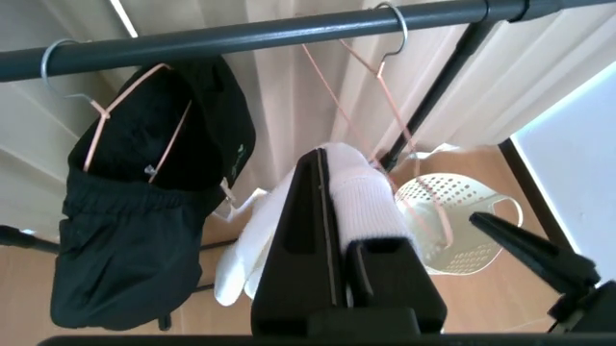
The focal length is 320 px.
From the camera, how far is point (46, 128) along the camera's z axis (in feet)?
2.28

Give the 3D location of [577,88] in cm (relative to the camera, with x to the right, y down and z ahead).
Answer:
(106.1, -32.8, 120.9)

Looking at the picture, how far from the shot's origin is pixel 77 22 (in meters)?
0.50

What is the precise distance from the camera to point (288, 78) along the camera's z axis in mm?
755

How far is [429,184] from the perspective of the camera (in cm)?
128.2

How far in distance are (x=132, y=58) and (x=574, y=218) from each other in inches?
68.11

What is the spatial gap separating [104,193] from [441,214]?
52.18 inches

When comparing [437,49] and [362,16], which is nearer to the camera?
[362,16]

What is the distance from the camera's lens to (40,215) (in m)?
1.11

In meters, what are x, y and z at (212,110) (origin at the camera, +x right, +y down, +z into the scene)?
(-0.152, -0.104, 0.519)

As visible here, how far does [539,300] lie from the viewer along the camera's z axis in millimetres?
1353

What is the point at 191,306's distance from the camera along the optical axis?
1.27 meters

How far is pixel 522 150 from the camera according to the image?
152.4cm

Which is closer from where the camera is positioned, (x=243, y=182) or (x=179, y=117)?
(x=179, y=117)

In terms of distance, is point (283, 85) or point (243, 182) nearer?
point (283, 85)

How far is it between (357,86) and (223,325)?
104.0 cm

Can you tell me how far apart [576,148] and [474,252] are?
602 mm

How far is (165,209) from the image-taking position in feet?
1.39

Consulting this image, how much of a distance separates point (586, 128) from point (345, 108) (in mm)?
1018

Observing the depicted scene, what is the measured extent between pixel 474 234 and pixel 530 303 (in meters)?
0.43

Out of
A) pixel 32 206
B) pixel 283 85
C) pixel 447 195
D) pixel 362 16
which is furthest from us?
pixel 447 195

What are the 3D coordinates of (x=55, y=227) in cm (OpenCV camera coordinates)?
(-98.8, 21.6, 123.8)

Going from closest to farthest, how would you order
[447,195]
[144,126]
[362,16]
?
[362,16]
[144,126]
[447,195]
